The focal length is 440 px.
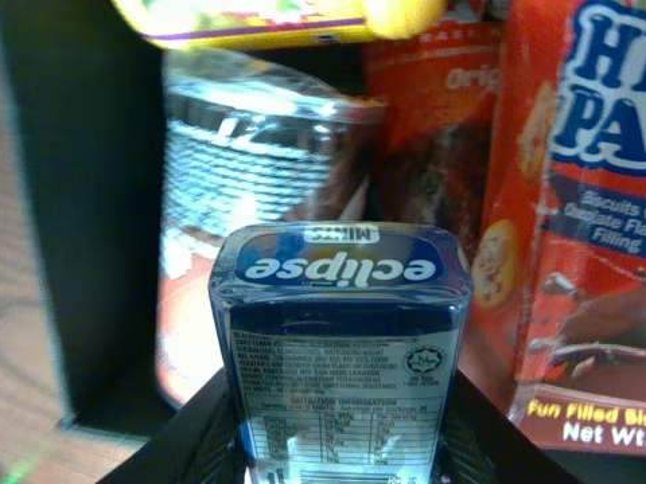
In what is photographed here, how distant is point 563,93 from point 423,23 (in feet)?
0.180

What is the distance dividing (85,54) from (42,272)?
0.227 feet

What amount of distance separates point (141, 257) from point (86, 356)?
0.040 meters

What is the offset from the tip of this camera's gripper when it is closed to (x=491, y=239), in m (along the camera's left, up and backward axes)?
(-0.038, 0.035, -0.010)

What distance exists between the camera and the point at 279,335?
66 mm

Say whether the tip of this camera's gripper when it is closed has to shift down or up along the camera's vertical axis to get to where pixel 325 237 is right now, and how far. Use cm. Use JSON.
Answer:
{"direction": "up", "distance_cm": 3.5}

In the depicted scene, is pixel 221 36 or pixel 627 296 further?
pixel 221 36

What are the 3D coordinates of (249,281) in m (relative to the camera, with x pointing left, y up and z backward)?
(0.011, -0.006, -0.067)

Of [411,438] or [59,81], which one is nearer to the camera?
[411,438]

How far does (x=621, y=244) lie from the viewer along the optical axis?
8.7 centimetres

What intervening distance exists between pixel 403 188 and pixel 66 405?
0.130 metres

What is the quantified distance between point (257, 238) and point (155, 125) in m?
0.117

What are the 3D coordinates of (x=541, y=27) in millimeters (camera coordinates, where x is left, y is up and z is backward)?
(-44, 43, -86)

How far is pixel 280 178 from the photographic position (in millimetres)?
118

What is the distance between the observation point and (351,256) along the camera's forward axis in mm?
70

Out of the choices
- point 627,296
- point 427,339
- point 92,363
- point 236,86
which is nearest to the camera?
point 427,339

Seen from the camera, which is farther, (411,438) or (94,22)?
(94,22)

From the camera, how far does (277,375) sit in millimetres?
70

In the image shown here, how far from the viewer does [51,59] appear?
0.130 metres

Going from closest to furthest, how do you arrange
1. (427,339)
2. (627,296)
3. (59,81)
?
(427,339), (627,296), (59,81)

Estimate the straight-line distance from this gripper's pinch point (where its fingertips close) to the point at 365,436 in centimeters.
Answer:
2.0

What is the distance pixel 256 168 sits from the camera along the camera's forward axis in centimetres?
11.6

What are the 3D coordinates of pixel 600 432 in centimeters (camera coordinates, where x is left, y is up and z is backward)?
(-6.3, -4.3, -9.6)

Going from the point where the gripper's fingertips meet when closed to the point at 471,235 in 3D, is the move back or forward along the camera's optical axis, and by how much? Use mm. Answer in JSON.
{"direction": "forward", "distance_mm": 36}

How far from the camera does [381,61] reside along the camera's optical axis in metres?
0.135

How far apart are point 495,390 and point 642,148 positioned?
0.201 ft

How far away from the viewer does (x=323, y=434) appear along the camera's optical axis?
7.6cm
